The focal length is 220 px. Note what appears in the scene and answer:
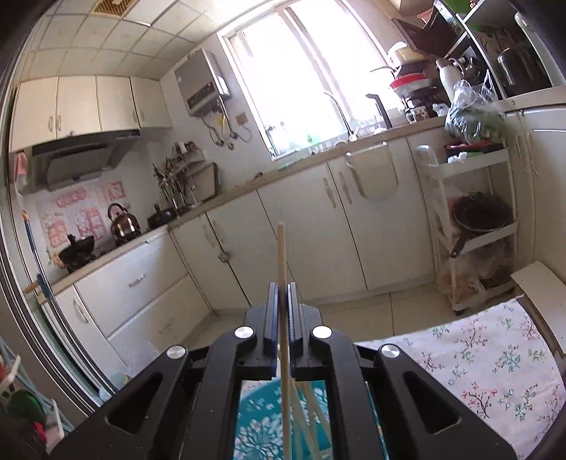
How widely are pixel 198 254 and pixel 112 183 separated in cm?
111.8

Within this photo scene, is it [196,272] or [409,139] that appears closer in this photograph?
[409,139]

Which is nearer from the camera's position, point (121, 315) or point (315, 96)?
point (121, 315)

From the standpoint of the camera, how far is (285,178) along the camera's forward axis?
0.998m

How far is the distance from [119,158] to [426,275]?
2.342 metres

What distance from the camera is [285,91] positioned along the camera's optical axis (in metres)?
1.379

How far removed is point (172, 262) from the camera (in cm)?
133.7

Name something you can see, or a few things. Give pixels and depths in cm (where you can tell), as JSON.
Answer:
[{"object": "metal kettle", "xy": [122, 223], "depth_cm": 124.4}, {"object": "range hood", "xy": [81, 159]}, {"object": "black wok", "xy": [76, 249]}, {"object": "bright window", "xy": [301, 78]}, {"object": "white rack", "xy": [487, 238]}]

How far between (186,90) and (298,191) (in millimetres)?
1332

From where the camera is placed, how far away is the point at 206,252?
4.361 feet

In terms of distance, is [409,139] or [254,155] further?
[254,155]

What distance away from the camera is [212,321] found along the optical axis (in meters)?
1.479

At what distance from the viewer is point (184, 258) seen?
4.671ft

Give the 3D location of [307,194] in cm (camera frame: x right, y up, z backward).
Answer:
(11.3, 19.8, -99.2)

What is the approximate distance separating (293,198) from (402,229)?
0.535 meters

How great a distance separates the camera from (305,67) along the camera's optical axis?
127.2cm

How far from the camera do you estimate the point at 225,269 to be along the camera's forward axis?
1.327 metres

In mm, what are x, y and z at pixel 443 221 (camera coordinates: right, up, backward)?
(633, 60, -687)
